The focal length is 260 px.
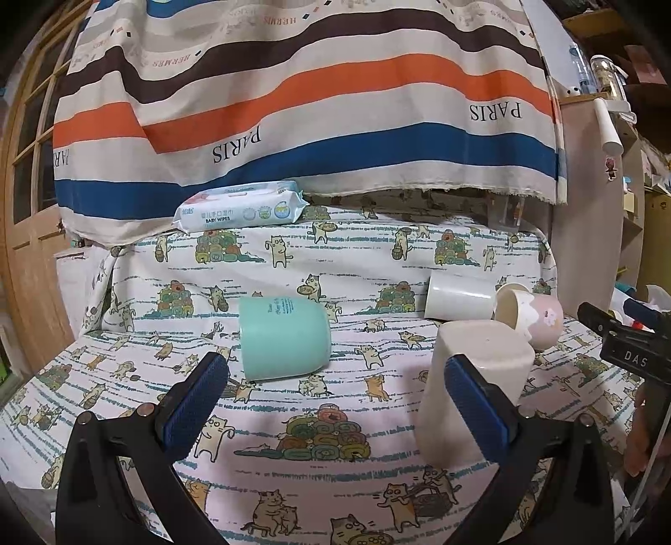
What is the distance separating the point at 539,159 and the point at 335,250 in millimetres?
436

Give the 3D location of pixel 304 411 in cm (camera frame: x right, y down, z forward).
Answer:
(-2.8, 12.3, 21.8)

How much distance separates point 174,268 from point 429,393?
40.0 centimetres

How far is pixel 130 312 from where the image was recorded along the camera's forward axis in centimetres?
36.9

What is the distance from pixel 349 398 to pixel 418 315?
234mm

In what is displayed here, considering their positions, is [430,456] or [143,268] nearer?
[430,456]

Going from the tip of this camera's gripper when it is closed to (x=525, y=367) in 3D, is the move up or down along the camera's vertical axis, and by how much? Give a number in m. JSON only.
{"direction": "down", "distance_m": 0.020}

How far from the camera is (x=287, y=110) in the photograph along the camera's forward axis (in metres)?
0.378

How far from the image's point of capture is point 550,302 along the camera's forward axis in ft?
0.878

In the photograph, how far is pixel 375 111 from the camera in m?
0.367

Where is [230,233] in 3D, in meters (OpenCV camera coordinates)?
(-0.161, -0.073, 0.374)

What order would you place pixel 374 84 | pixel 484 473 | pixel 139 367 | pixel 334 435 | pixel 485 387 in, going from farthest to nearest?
pixel 374 84 → pixel 139 367 → pixel 334 435 → pixel 484 473 → pixel 485 387

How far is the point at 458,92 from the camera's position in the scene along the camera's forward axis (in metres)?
0.329

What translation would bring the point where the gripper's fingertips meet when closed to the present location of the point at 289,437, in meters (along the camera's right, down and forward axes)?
(-0.038, 0.100, 0.059)

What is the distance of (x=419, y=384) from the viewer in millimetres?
256

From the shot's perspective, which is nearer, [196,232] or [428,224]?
[196,232]

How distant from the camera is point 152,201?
0.354 metres

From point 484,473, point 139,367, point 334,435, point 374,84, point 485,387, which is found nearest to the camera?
point 485,387

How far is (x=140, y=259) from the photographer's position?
0.354 m

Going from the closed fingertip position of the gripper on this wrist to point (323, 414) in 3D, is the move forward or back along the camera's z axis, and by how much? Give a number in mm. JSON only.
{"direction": "forward", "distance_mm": 84}

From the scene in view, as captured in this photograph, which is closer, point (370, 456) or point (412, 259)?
point (370, 456)

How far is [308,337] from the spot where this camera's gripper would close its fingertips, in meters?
0.118

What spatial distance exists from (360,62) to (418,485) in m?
0.565

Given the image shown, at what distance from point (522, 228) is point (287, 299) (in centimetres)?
54.2

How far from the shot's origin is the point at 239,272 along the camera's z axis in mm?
387

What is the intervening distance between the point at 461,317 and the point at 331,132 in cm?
37.4

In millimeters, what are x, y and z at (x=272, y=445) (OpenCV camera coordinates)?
(-51, 138, 179)
